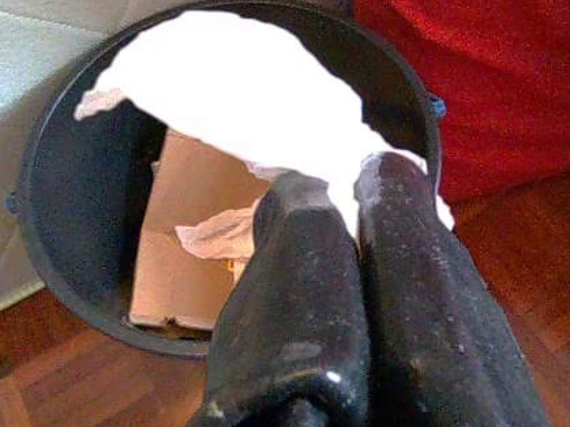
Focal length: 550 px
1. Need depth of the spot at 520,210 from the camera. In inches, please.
24.5 in.
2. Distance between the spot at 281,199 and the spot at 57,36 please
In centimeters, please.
Straight line: 41.4 cm.
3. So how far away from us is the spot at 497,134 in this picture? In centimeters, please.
Depth: 53.2 cm.
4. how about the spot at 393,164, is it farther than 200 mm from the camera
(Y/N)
N
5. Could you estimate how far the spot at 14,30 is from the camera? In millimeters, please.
I'd say 409 mm.
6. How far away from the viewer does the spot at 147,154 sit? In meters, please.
The depth is 0.515 m.
